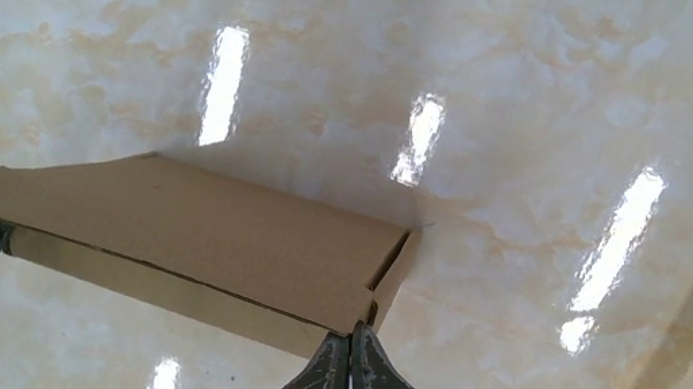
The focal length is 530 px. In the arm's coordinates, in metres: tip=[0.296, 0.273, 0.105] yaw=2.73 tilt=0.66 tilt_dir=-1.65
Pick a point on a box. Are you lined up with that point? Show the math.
Box: at (273, 266)
Going straight down, the gripper lands at: (384, 287)
Offset right in the image ≈ -0.026 m
Offset up in the image ≈ 0.016 m
Image right, in the arm's axes = (cos(yaw), sin(yaw)) = (cos(2.73), sin(2.73)) = (-0.916, 0.400)
Image up, in the arm's axes = (-sin(yaw), cos(yaw)) = (-0.400, -0.916)
Move = offset right * image right + offset up * image up = -0.026 * (-0.916, 0.400) + 0.016 * (-0.400, -0.916) = (0.017, -0.025) m
Goal = tip + move = (0.296, 0.273) + (0.017, -0.025) = (0.313, 0.248) m
Length of the move = sqrt(0.017^2 + (-0.025)^2) = 0.030 m
Lined up (within 0.02 m)? 0.030 >= 0.02, so no
